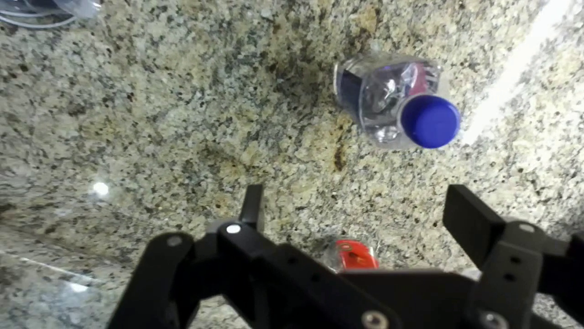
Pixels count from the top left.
[request] narrower than 8.2 centimetres, the blue cap seen at <430, 115>? Answer yes or no.
[reply] Yes
